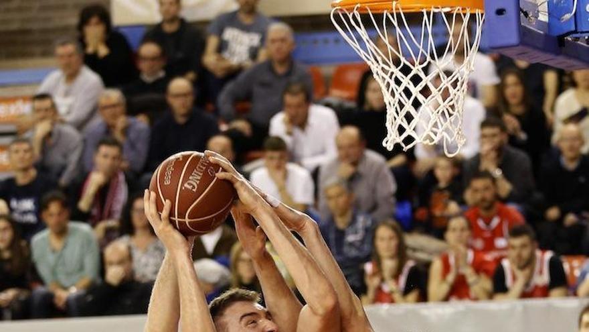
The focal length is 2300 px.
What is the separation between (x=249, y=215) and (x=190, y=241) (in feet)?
1.96

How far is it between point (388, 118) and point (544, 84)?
8717mm

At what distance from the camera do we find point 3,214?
1787 centimetres

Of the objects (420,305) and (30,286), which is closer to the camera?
(420,305)

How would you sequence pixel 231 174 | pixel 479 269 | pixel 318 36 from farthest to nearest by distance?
pixel 318 36, pixel 479 269, pixel 231 174

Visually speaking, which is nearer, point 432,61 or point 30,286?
point 432,61

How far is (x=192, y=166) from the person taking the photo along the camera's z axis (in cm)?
903

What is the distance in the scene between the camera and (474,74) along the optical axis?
18937mm

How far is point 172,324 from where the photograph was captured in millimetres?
9305

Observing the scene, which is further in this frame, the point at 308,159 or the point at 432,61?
the point at 308,159

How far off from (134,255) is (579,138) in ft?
11.2

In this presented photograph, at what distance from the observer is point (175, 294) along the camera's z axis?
30.8 feet

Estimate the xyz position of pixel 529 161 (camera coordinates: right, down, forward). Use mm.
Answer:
(1768, -30, 17281)

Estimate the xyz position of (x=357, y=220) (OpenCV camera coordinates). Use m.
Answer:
(0.46, 0.40, 16.87)

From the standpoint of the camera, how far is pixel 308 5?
23781mm

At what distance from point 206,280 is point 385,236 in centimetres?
129

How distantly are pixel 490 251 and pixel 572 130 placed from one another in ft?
4.38

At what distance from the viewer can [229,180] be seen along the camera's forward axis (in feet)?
29.8

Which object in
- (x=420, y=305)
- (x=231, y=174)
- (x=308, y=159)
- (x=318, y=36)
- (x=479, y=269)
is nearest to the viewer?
(x=231, y=174)

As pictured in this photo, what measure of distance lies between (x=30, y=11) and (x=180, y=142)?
23.4ft

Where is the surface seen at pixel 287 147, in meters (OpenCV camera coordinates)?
(-0.06, -0.15, 18.62)

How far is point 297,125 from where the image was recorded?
18906 millimetres

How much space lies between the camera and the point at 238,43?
21.2 metres
